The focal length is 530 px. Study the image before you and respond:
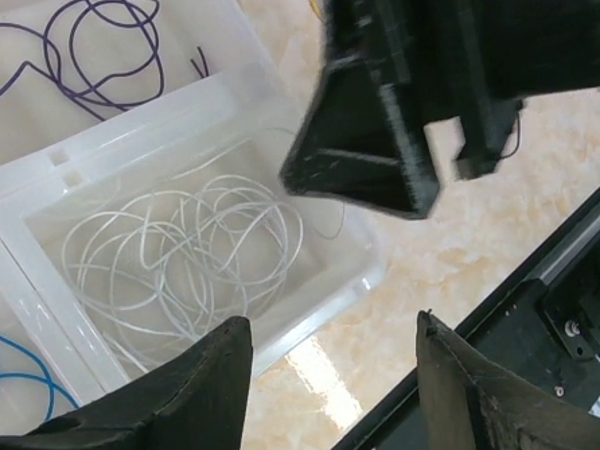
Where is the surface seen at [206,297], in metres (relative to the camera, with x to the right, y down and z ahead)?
(-0.054, 0.042, 0.309)

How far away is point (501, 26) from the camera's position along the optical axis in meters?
0.164

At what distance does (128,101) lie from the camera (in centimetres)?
31.7

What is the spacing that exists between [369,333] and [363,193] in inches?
6.48

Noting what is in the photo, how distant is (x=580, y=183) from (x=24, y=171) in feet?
1.468

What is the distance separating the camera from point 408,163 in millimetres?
181

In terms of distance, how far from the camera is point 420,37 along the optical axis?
16.7 centimetres

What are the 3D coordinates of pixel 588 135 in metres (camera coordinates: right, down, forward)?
(0.274, -0.085, 0.489)

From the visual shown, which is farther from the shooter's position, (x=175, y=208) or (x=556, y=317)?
(x=556, y=317)

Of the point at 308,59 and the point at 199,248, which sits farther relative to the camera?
the point at 308,59

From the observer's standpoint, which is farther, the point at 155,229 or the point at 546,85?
the point at 155,229

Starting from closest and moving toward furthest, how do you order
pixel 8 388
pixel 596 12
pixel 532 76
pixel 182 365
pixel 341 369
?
pixel 182 365
pixel 596 12
pixel 532 76
pixel 8 388
pixel 341 369

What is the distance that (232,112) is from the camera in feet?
0.855

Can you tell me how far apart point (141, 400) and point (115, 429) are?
0.016 metres

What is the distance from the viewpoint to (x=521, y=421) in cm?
7.2

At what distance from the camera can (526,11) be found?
158 millimetres

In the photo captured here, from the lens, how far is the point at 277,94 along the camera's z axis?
0.274 meters

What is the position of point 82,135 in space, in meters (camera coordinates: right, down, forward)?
(-0.092, -0.037, 0.230)

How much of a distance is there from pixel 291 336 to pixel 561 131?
14.24 inches

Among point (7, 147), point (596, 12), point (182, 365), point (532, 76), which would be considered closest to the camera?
point (182, 365)

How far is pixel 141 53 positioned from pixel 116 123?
4.32 inches

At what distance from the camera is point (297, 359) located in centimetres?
32.9

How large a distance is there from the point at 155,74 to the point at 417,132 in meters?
0.203
